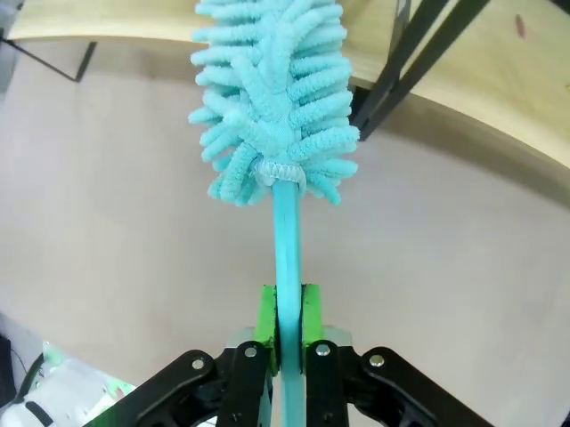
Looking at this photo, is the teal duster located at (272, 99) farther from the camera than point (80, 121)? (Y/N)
N

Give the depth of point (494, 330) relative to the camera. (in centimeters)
~36.8 centimeters

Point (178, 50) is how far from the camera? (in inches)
~14.8 inches

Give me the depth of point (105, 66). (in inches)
~15.0 inches

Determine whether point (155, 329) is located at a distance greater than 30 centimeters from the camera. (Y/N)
Y

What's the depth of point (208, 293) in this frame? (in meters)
~0.384 meters

